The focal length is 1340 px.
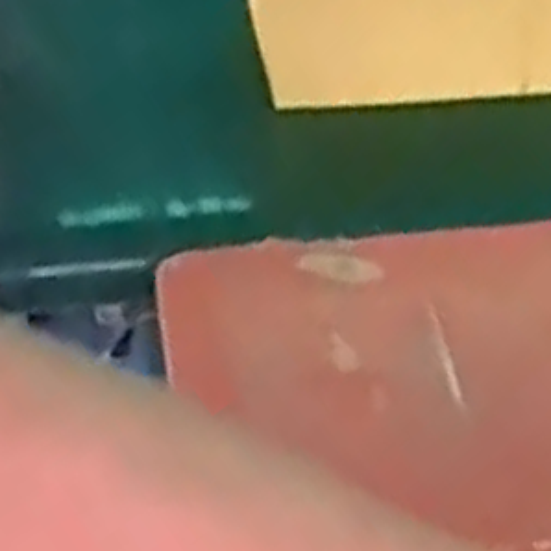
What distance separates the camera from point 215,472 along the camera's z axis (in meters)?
0.319

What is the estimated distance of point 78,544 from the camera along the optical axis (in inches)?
12.51

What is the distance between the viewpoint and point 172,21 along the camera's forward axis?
0.902 metres

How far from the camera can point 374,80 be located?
2.844 ft

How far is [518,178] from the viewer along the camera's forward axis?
0.942 meters

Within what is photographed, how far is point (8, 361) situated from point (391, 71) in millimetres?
592

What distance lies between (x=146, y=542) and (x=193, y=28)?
62.8 centimetres

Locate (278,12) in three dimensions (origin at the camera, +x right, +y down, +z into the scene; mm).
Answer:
(2, -169, 876)

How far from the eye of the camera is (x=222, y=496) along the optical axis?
32.1 cm

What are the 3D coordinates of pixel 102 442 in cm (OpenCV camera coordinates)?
(-4.0, 3.9, 31.2)

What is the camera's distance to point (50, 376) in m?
0.308

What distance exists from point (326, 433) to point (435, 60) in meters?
0.313

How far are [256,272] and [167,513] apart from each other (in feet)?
1.320

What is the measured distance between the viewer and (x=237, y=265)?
726mm

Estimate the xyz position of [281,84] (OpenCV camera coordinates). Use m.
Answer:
(0.005, -0.125, 0.887)

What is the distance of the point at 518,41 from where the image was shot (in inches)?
32.98

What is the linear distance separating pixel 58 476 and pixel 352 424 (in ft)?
1.125
